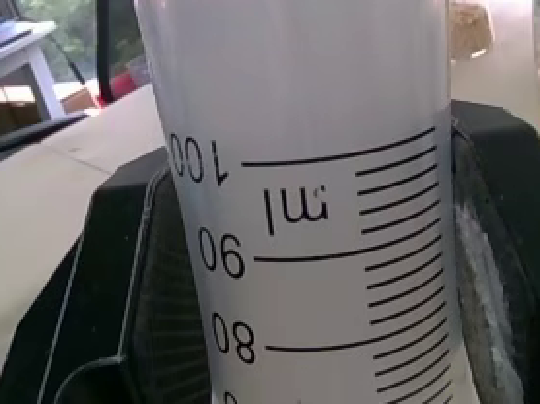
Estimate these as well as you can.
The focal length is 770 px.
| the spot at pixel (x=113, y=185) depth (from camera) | 0.08 meters |
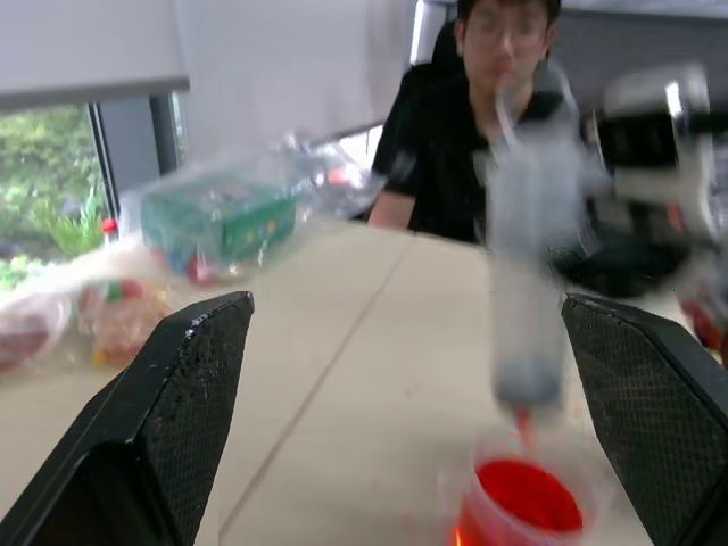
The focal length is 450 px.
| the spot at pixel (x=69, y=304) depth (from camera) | 0.43 meters |
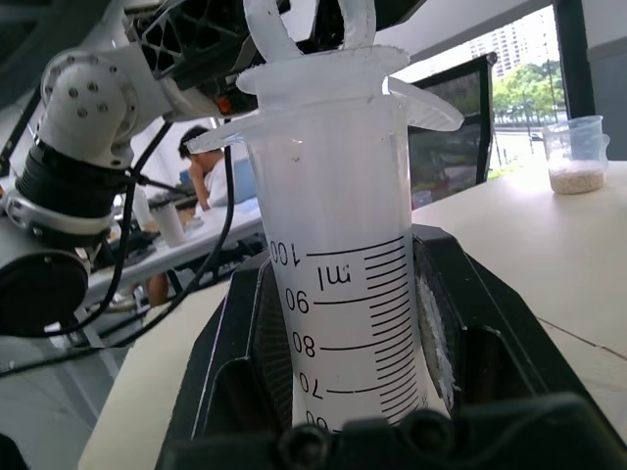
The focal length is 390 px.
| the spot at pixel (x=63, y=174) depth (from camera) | 0.23 meters |
